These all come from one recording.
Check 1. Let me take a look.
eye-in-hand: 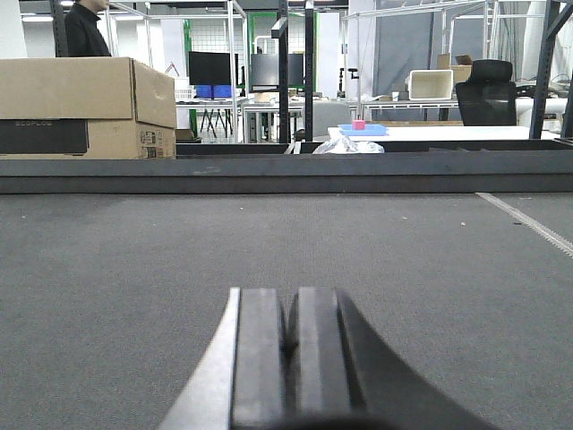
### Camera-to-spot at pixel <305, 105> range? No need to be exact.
188 centimetres.

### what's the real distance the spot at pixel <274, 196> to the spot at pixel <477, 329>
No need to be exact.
55 centimetres.

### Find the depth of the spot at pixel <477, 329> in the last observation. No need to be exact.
43 centimetres.

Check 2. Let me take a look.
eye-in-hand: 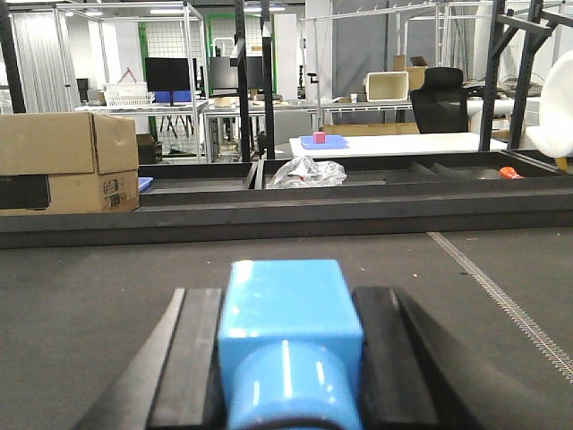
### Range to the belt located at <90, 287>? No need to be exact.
79 centimetres.

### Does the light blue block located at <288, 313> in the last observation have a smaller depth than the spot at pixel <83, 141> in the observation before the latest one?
Yes.

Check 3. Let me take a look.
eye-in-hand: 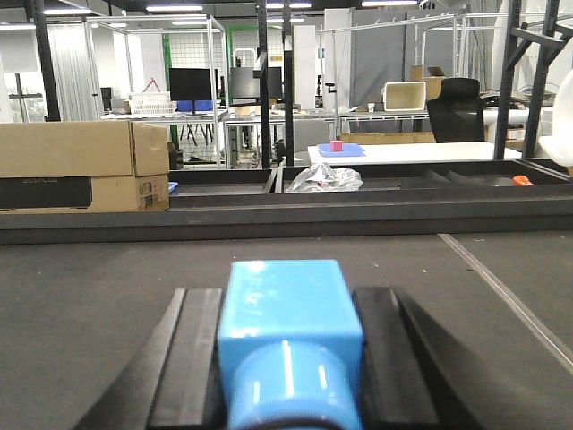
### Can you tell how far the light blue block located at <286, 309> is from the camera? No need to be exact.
9 centimetres.

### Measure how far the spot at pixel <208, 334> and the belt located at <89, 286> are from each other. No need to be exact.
85 centimetres.

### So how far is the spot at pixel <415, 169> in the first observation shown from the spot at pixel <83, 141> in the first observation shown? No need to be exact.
70 centimetres.

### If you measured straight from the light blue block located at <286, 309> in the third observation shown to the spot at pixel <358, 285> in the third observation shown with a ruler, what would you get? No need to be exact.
74 centimetres.

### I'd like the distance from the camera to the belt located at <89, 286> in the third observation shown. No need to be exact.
85 centimetres.

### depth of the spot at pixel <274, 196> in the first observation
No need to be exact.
92 centimetres.

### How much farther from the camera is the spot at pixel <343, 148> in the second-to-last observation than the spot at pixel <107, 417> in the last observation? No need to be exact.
212 centimetres.

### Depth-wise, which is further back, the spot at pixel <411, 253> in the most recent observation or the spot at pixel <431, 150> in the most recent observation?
The spot at pixel <431, 150> in the most recent observation.

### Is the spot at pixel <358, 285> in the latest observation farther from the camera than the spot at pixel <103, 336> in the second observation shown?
Yes.

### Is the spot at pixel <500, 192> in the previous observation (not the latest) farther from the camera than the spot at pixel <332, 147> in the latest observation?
No.

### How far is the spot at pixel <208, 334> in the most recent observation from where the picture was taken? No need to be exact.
9 centimetres.

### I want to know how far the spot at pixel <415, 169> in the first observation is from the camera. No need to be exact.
91 centimetres.

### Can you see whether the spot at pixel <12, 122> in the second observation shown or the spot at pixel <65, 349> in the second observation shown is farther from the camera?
The spot at pixel <12, 122> in the second observation shown.

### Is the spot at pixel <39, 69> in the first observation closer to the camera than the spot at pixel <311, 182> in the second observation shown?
Yes.

